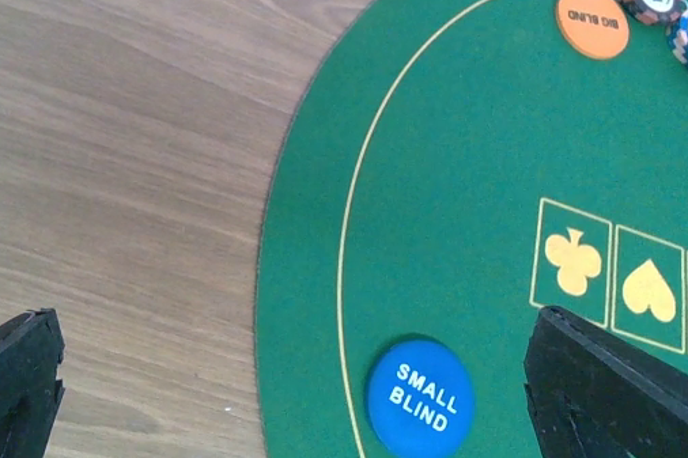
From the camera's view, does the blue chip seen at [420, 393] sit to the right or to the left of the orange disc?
left
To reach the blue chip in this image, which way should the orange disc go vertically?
down
